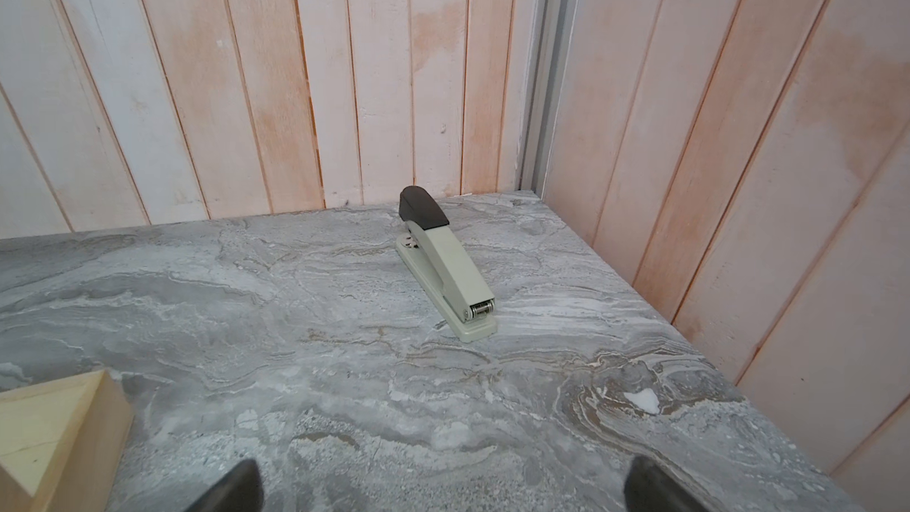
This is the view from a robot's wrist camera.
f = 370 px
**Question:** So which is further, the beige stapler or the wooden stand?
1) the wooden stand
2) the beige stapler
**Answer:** 2

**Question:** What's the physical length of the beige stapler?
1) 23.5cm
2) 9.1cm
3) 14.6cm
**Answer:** 3

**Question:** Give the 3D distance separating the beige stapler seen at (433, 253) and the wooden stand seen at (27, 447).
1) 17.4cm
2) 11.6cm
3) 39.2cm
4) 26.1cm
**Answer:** 4

